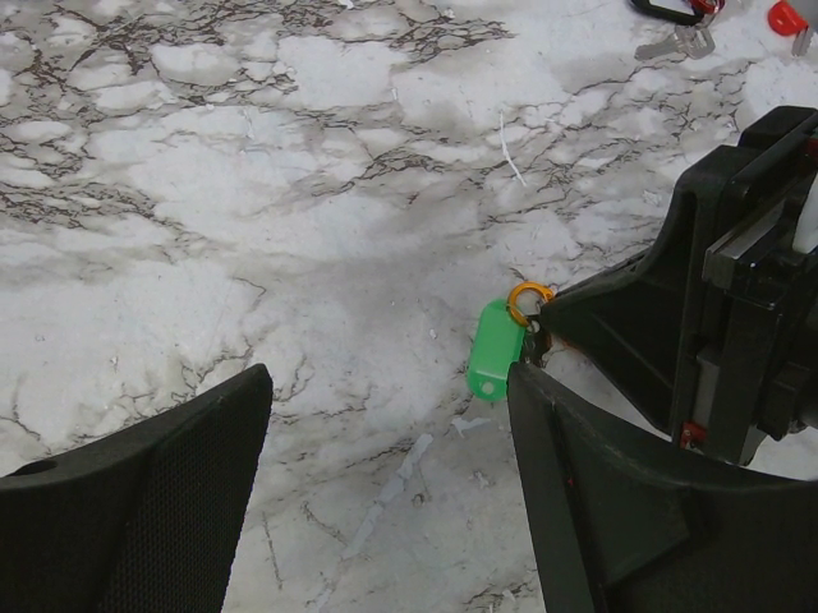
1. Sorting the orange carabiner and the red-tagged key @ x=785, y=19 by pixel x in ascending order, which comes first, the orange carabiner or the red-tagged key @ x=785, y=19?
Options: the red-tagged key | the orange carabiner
the orange carabiner
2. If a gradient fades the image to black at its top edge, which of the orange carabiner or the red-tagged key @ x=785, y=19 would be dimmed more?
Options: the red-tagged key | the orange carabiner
the red-tagged key
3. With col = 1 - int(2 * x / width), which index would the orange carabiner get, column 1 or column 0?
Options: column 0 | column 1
column 0
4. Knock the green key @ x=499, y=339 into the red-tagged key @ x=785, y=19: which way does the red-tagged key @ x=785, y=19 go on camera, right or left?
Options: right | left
right
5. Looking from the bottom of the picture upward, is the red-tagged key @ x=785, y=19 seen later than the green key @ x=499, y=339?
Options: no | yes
yes
